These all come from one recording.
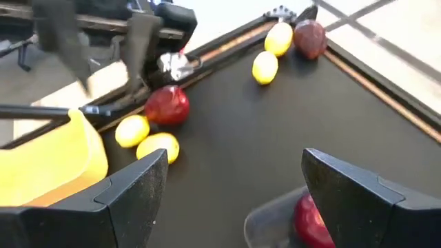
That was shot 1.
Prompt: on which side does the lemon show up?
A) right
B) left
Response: B)

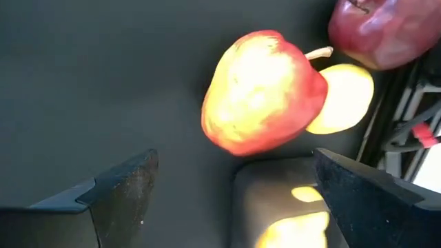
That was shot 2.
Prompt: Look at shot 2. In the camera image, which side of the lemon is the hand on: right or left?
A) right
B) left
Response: B)

